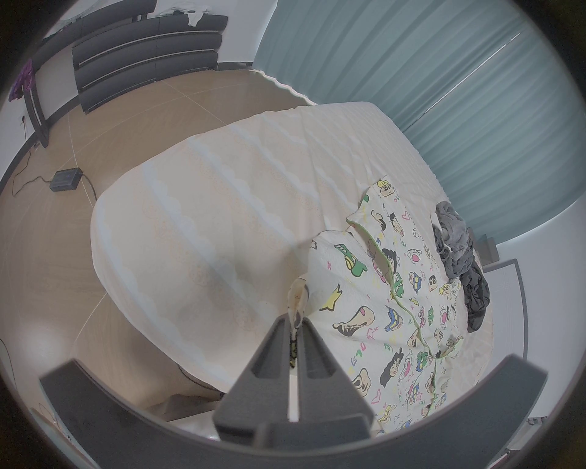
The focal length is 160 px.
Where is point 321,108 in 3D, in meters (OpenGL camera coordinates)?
(0.090, 0.388, -0.404)

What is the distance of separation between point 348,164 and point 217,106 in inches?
41.46

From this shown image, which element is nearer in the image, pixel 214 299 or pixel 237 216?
pixel 214 299

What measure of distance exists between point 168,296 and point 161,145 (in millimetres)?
860

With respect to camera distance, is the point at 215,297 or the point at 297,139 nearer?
the point at 215,297

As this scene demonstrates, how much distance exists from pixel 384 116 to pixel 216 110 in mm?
1105

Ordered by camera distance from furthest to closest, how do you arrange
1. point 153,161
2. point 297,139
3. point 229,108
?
point 229,108 → point 297,139 → point 153,161

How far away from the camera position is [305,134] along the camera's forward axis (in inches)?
11.46

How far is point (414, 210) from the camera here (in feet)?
1.342

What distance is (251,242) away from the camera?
6.49 inches

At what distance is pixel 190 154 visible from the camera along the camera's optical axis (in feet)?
0.569

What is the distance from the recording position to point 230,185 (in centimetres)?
17.9

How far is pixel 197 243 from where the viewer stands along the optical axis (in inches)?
5.52

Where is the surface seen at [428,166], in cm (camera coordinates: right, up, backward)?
(100.6, 50.1, -88.7)

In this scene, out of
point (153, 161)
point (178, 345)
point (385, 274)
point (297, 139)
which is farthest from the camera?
point (297, 139)

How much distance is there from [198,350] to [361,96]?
1.741 metres

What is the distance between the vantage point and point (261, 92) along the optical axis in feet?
3.559

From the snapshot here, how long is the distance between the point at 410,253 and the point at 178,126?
3.766 feet

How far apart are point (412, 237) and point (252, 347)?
1.318 ft

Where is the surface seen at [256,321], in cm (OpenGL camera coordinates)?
(-3.5, -8.3, -13.8)

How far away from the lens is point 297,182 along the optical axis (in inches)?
8.86

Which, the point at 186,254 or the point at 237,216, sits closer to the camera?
the point at 186,254

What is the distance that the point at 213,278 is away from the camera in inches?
5.37
